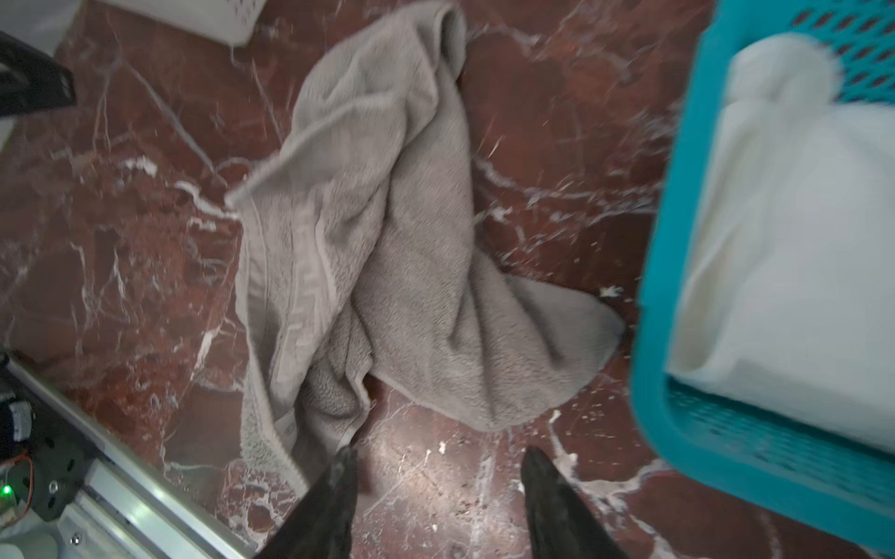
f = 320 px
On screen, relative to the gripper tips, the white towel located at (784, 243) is higher.
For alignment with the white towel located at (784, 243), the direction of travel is right.
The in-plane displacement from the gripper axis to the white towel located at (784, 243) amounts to 0.184m right and 0.030m up.
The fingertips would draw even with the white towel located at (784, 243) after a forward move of 0.092m.
